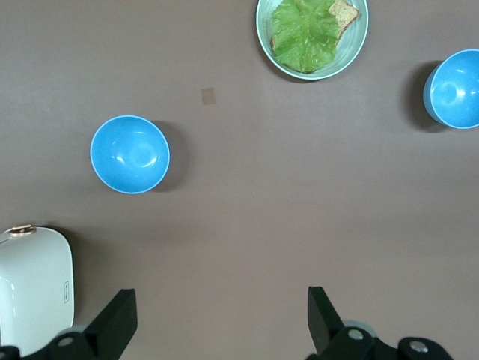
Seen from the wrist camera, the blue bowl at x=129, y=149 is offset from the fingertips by 199 mm to the left.
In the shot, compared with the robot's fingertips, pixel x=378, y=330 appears lower.
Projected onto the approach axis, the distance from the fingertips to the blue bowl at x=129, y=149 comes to 381 mm.
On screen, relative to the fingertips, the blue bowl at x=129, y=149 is higher.
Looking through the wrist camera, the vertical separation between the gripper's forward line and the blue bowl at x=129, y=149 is 91 mm up.
